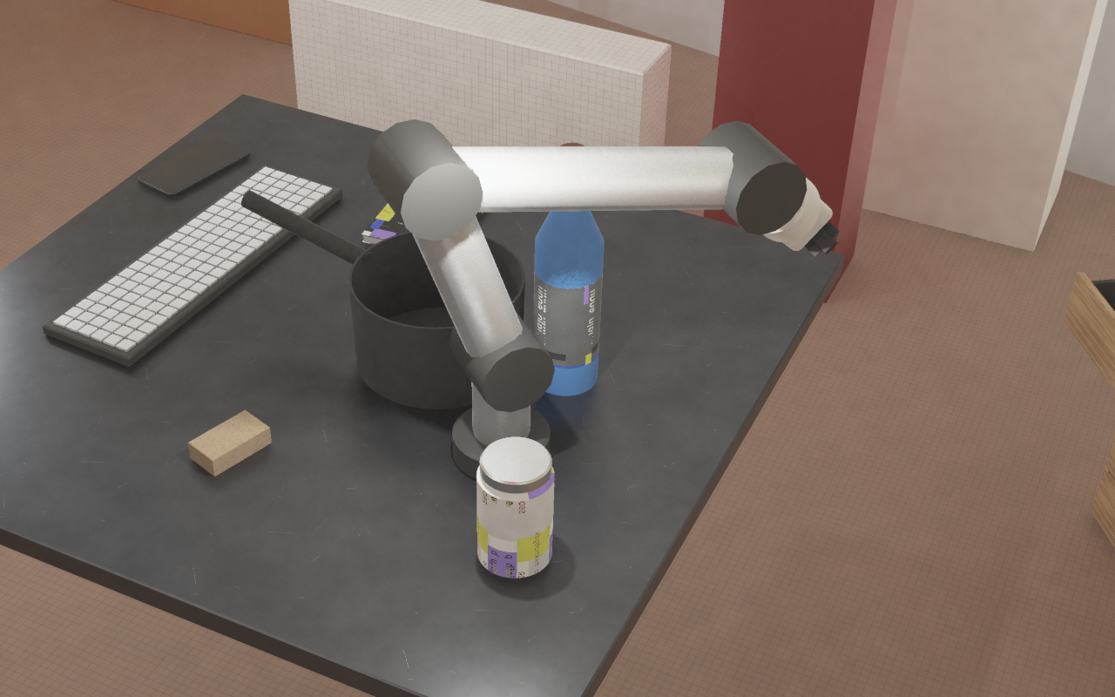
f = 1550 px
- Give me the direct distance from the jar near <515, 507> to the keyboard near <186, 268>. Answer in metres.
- A string stretched from the jar near <515, 507> to the keyboard near <186, 268> would measure 0.67 m.
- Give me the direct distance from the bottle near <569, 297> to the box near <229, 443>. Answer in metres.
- A string stretched from the bottle near <569, 297> to the box near <229, 443> would measure 0.40 m.
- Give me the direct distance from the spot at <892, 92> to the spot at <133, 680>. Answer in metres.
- A string stretched from the spot at <892, 92> to the spot at <133, 680> would measure 2.02 m.
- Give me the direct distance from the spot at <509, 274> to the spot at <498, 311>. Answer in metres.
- A string stretched from the spot at <509, 274> to the spot at <498, 311> would measure 0.29 m.
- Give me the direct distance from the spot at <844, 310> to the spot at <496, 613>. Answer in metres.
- A string stretched from the spot at <844, 310> to the spot at <496, 613> would measure 1.92 m.
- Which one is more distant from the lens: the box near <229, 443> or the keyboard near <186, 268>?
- Comparing how far the box near <229, 443> and the keyboard near <186, 268> are from the camera, the farther is the keyboard.
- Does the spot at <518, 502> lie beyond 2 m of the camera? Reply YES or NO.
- NO
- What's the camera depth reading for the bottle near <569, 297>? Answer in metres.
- From where the picture was taken, the bottle near <569, 297> is about 1.69 m away.
